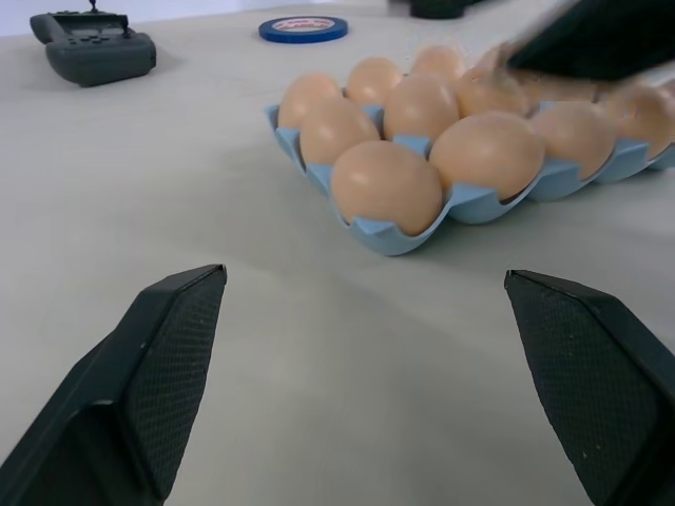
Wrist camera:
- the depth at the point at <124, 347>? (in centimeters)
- Roughly 6.3 centimeters
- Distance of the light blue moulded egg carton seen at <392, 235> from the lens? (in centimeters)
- Roughly 17.6 centimeters
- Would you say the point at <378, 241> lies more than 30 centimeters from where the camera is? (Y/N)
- N
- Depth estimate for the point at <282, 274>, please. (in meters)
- Roughly 0.190 meters
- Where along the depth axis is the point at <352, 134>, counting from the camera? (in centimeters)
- Roughly 20.2 centimeters
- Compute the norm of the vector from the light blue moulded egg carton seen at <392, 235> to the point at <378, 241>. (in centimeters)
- Roughly 0.8 centimeters
